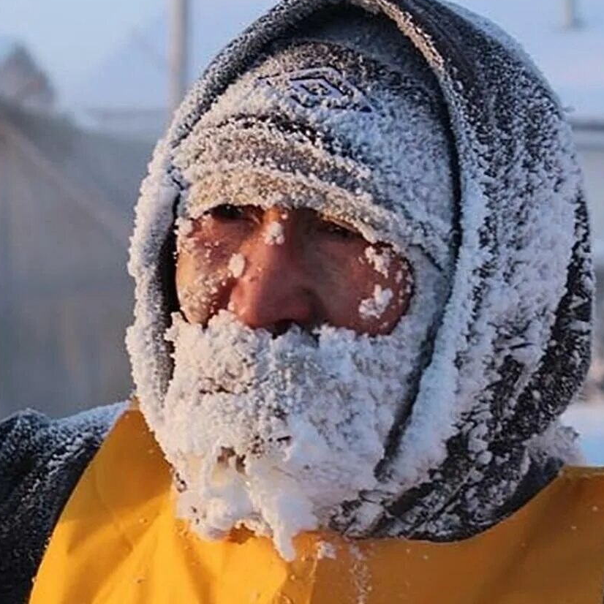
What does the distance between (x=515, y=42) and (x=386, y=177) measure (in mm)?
281

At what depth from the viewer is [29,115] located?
358 inches

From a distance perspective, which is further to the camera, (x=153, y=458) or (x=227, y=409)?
(x=153, y=458)

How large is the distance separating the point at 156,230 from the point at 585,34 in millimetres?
20487

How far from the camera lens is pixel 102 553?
1.48 metres

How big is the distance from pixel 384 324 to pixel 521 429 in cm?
18

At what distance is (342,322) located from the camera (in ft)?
4.28

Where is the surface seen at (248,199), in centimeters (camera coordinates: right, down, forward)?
(-5, -9, 133)

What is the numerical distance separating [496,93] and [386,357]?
0.91 ft

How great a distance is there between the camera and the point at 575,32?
69.8 ft

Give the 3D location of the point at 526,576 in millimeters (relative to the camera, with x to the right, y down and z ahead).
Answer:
(208, 255, 1353)

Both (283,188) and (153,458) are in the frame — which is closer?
(283,188)

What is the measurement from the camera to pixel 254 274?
1.30 m

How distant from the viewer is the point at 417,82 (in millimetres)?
1373

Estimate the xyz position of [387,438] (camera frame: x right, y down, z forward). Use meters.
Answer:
(0.08, 0.12, 1.30)

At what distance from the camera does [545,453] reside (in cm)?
148

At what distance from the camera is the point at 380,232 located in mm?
1300

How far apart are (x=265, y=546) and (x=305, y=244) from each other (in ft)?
0.92

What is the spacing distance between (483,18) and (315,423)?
49 centimetres

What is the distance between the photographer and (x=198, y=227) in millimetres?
1383

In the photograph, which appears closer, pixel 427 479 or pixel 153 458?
pixel 427 479
